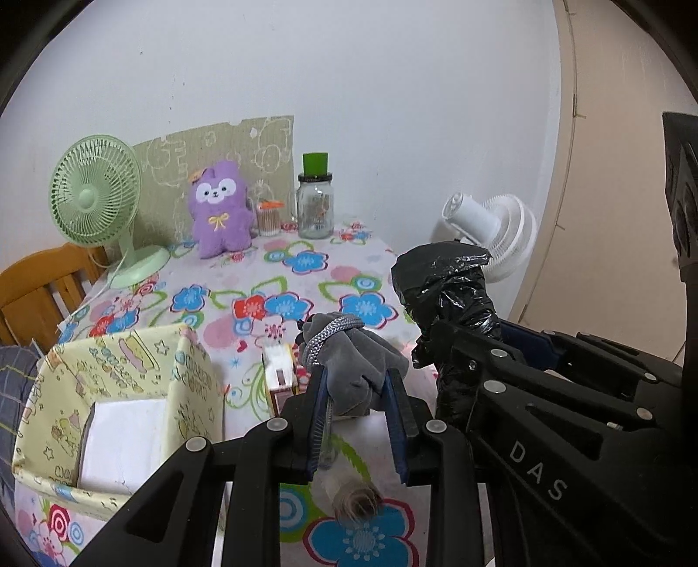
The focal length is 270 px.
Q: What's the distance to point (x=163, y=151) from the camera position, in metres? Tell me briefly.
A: Roughly 0.436 m from the viewpoint.
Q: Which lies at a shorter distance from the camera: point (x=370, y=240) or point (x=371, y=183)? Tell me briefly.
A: Should be point (x=370, y=240).
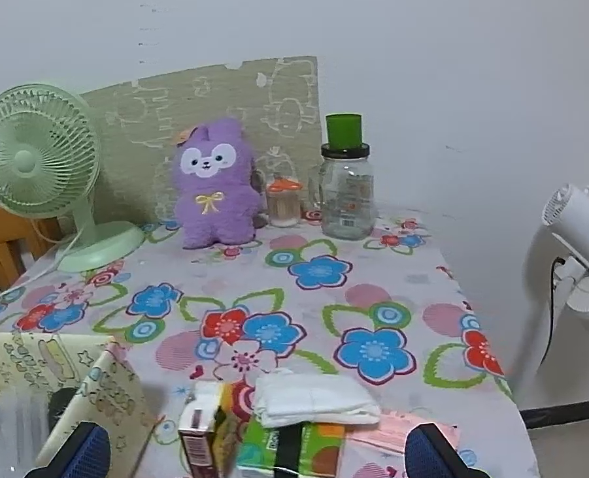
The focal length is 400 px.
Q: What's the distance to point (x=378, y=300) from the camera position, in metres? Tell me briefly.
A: Roughly 0.460 m from the viewpoint.
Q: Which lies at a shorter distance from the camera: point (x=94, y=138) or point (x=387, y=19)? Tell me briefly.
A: Should be point (x=94, y=138).
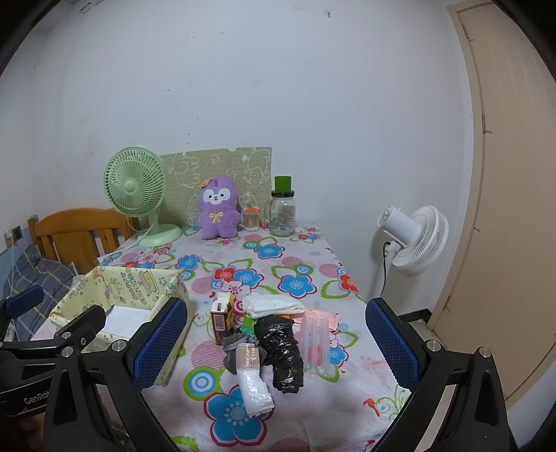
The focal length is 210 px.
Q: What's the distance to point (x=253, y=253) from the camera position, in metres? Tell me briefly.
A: Roughly 0.574 m from the viewpoint.
